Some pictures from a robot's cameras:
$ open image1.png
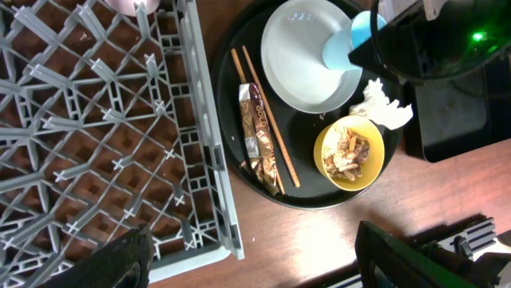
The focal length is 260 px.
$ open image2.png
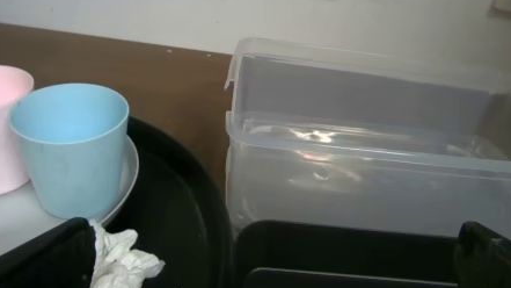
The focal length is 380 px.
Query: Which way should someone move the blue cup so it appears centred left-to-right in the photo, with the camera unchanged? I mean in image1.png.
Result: left
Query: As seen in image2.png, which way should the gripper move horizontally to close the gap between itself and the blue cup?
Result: left
